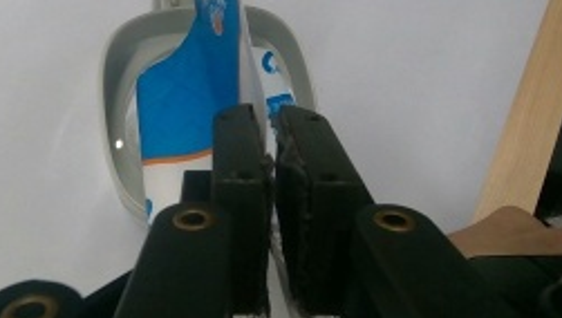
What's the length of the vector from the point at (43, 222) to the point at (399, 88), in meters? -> 0.220 m
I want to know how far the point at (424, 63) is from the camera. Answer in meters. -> 0.315 m
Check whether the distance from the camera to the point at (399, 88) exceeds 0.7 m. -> No
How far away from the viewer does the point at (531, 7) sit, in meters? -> 0.345 m
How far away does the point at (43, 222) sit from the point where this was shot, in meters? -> 0.237 m
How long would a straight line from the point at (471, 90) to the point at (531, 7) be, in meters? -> 0.080 m
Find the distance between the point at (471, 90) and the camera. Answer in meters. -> 0.321 m
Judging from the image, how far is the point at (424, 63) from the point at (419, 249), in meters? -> 0.264 m
